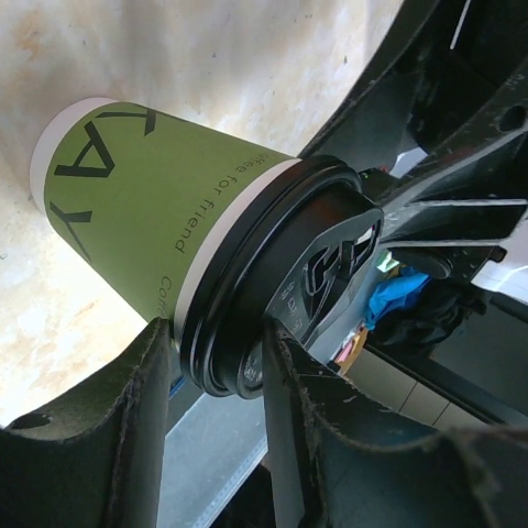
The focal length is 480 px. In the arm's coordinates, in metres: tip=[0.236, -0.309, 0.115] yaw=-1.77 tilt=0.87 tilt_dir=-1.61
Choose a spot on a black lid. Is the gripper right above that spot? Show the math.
Black lid: at (289, 275)
Going straight down, the gripper lands at: (78, 235)
Gap right in the image ≈ 0.011 m
Gap up in the image ≈ 0.025 m (as if seen from straight overhead; perspective puts the point's pixel below the landing spot)
Image right, in the arm's axes = (cos(yaw), sin(yaw)) = (cos(-1.77), sin(-1.77)) = (-0.198, -0.980)
Image up, in the arm's axes = (-sin(yaw), cos(yaw)) = (0.980, -0.198)
Move = gap right × image right + gap up × image up = 0.011 × (-0.198, -0.980) + 0.025 × (0.980, -0.198) = (0.022, -0.016) m
Goal = tip + move = (0.236, -0.309) + (0.022, -0.016) = (0.258, -0.325) m
Length of the move = √(0.022² + (-0.016)²) = 0.027 m
Lined up (within 0.02 m)? 0.027 ≥ 0.02, so no
